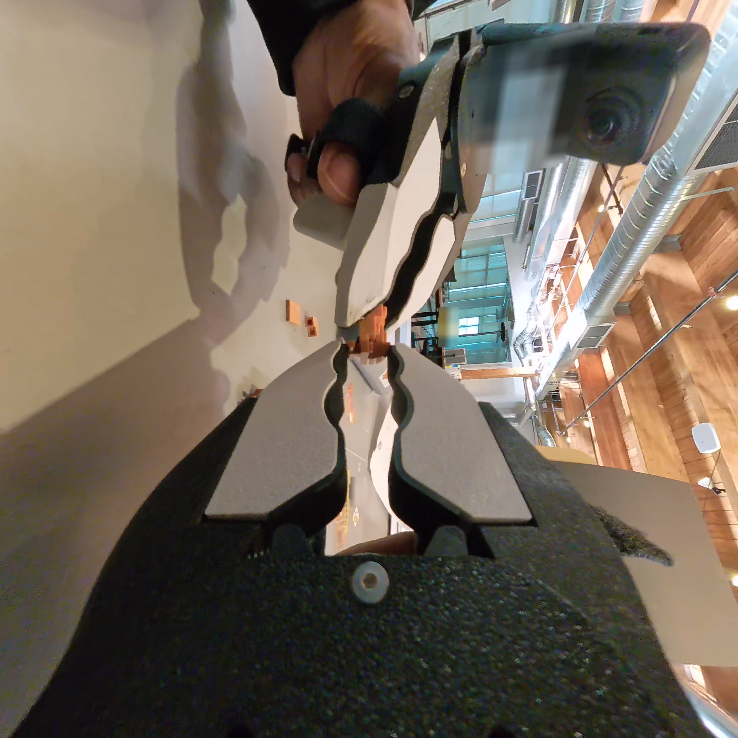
depth gap the spot at <253, 177> vs the spot at <538, 471> - 125 millimetres
depth gap the spot at <625, 138> vs the spot at <205, 513> - 74 millimetres
depth gap the spot at <158, 337> vs the spot at <20, 338> - 41 millimetres
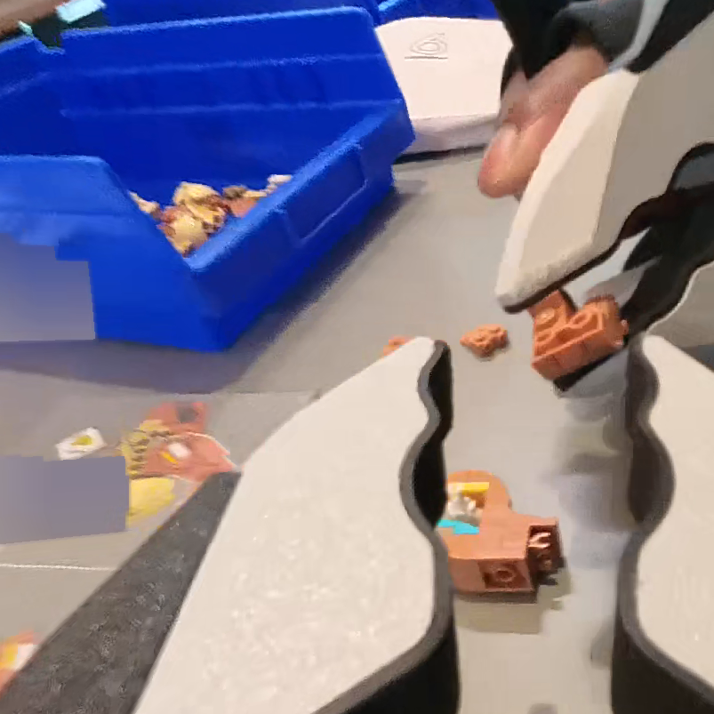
depth gap the spot at <493, 468> vs the spot at <436, 624> - 187 millimetres
depth gap the spot at <145, 386> vs the spot at <258, 713> - 307 millimetres
